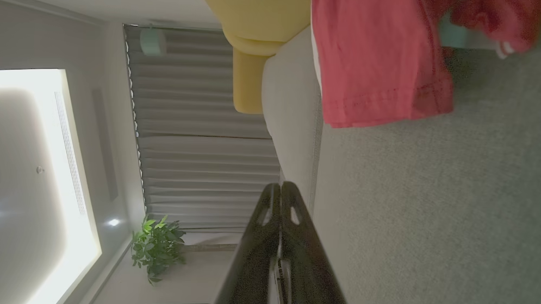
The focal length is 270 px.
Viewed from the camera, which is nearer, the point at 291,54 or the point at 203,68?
the point at 291,54

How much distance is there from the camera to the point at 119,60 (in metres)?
3.54

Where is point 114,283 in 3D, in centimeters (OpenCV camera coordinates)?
(-195.5, 164.4, 326.9)

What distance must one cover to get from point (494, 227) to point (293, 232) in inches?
4.54

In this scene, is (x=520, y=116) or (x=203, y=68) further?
(x=203, y=68)

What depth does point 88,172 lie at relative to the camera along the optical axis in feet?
10.83

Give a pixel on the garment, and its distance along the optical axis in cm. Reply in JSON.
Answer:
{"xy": [376, 45], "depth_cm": 15.3}

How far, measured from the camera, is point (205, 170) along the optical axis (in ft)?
13.35

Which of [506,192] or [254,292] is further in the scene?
[506,192]

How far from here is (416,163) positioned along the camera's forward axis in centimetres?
18.1

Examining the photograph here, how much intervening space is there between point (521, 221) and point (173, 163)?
4.18m

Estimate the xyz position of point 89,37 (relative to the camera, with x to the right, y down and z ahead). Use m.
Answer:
(-2.123, -1.346, 3.248)

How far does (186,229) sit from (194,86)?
2235 mm

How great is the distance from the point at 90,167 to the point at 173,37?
6.340 ft

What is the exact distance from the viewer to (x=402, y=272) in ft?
0.62

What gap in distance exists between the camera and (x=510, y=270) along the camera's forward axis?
116 millimetres

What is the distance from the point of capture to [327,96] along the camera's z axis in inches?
9.02

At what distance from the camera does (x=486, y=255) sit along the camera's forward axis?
128 mm
